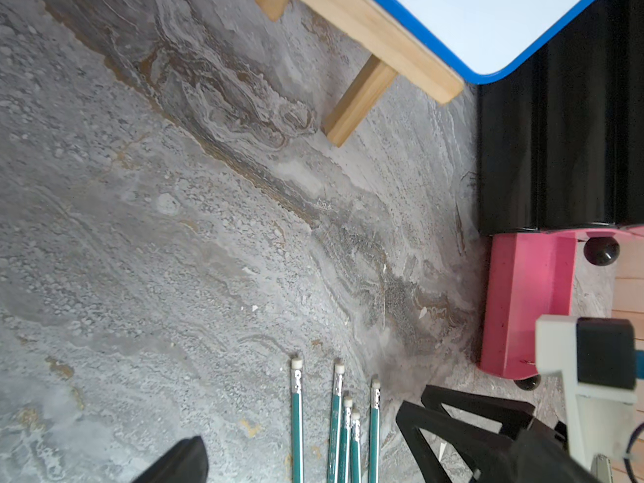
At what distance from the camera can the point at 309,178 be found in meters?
0.23

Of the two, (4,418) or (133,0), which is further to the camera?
(133,0)

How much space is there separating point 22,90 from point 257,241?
11.3 centimetres

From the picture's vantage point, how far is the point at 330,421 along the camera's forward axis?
0.739 ft

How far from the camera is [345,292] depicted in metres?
0.24

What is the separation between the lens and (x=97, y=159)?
16.4cm

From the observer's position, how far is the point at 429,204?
0.29 meters

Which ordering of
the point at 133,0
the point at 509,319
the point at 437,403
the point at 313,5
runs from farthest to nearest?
the point at 509,319, the point at 437,403, the point at 133,0, the point at 313,5

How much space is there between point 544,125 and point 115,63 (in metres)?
0.32

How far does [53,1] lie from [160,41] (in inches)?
1.54

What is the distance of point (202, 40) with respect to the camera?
0.633 ft

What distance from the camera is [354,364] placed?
24.0cm

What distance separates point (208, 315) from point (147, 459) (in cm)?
6.9

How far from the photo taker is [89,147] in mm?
163

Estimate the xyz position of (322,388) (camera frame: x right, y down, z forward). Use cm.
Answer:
(0.2, 9.5, 22.3)

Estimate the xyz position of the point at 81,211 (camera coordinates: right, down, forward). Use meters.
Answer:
(-0.105, -0.012, 0.160)

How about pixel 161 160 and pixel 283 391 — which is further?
pixel 283 391

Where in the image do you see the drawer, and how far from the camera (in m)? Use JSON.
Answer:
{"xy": [612, 114], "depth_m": 0.242}
